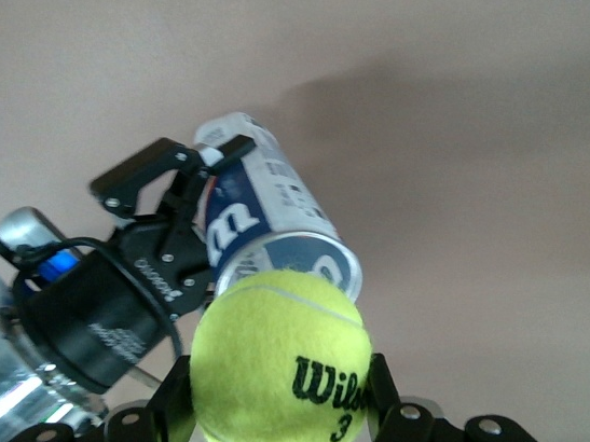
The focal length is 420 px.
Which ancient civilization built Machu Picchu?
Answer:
The Inca
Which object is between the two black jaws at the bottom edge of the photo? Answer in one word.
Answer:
Ball
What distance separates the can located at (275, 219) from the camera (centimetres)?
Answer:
Approx. 21.0 cm.
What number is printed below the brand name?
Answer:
The number 3
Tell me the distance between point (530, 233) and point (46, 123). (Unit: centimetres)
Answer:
Approx. 58.0 cm.
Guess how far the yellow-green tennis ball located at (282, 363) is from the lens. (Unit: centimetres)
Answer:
Approx. 12.3 cm.
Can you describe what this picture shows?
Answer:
A robot gripper's black jaws are around a yellow-green tennis ball, while another black robotic gripper is at a blue and white can against a plain, pale background.
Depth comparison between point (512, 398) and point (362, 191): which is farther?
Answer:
Point (512, 398).
